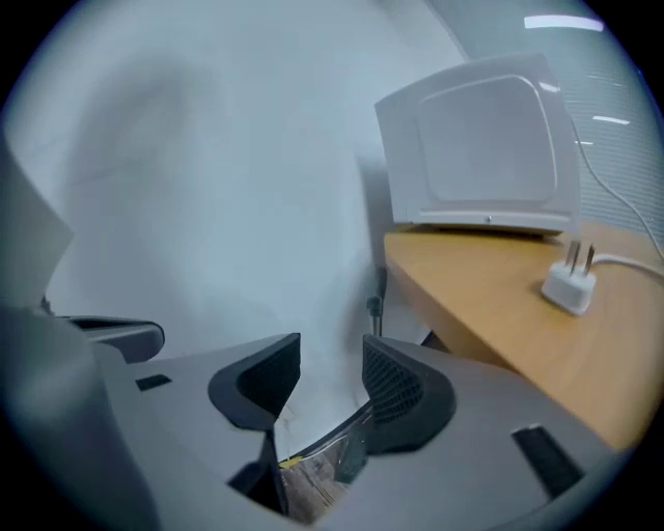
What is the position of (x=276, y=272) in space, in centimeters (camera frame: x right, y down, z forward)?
(-9.8, 1.6, 26.2)

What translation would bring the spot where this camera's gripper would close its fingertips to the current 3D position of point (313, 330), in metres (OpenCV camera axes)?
(-0.036, 0.097, 0.224)

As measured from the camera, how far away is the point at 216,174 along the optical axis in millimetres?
178

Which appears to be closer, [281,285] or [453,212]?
[453,212]

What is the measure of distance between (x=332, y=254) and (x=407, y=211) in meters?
0.170

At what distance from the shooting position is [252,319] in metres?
0.246

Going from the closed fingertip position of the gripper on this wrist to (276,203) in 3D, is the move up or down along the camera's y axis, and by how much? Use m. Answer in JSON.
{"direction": "up", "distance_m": 0.151}

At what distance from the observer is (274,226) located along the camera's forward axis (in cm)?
24.6

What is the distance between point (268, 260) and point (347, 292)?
203 millimetres

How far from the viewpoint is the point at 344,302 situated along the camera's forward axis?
0.375m

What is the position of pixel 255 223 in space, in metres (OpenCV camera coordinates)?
(-0.121, -0.062, 0.227)

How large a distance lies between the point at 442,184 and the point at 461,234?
0.083 metres

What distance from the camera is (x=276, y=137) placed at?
21.6 cm

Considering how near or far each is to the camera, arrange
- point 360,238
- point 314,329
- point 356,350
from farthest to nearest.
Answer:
point 356,350 > point 360,238 > point 314,329

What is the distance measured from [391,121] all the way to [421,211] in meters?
0.172

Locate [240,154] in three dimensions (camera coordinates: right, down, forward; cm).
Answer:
(-14.2, -16.6, 19.1)

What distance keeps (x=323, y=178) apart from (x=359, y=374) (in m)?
0.603

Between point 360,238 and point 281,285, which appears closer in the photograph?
point 281,285

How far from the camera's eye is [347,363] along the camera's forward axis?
0.424 metres

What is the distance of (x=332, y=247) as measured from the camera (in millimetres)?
326

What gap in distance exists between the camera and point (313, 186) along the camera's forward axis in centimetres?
27.6

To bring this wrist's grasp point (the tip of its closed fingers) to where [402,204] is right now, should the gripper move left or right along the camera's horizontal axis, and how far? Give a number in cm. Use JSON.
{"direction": "right", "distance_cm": 13.5}

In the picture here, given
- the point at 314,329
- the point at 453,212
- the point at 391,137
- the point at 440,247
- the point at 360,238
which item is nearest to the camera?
the point at 440,247

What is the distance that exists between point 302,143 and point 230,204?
6.67 inches

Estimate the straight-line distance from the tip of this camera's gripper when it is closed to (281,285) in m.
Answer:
0.186

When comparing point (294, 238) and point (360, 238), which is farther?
point (360, 238)

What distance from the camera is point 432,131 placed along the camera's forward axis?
174 millimetres
